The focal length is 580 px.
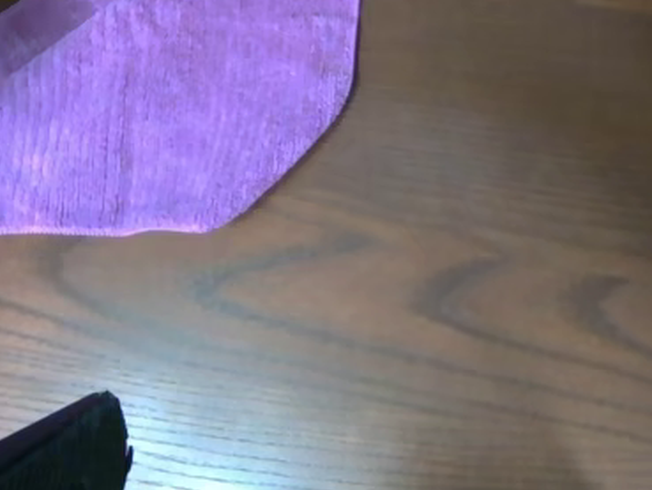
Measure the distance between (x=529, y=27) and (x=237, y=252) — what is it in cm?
23.8

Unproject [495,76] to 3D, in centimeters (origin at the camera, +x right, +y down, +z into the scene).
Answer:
(11.0, -10.9, 35.9)

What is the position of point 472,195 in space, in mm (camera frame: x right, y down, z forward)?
(92, -31, 351)

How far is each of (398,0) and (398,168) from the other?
0.115 meters

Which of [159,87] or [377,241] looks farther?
[159,87]

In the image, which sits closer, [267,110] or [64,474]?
[64,474]

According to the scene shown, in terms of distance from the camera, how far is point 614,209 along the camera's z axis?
33.9cm

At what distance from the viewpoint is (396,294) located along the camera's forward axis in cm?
34.9

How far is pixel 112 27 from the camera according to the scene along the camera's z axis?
38.8 centimetres

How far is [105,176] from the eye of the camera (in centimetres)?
37.6

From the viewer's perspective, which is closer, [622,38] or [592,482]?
[592,482]

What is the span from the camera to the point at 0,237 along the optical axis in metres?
0.384

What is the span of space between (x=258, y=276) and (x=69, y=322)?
0.118 meters

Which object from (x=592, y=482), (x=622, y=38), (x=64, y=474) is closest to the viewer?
(x=64, y=474)

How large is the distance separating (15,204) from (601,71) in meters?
0.378

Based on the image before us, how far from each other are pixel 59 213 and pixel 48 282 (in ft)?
0.141

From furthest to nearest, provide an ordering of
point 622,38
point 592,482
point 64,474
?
point 622,38
point 592,482
point 64,474

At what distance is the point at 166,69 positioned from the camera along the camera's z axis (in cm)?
38.0

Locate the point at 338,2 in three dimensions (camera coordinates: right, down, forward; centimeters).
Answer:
(0.9, -16.0, 37.6)

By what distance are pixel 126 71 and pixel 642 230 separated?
1.123 ft

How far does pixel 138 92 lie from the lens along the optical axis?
1.245 ft

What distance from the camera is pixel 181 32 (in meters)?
0.382

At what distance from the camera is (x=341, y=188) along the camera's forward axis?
36.1 cm
